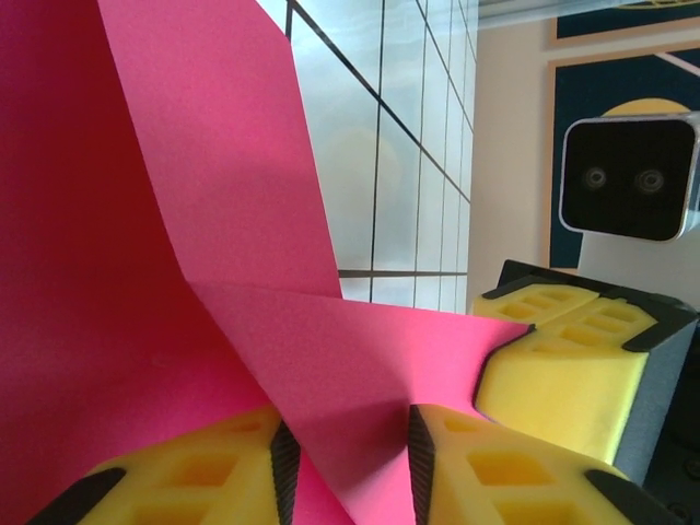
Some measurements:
(1) the depth at point x=651, y=32? Report lengths in m.
Solution: Roughly 0.612 m.
(2) the depth at point x=138, y=143? Report lengths in m.
Solution: Roughly 0.095 m.
(3) the depth at point x=270, y=351? Report lengths in m.
Solution: Roughly 0.066 m.
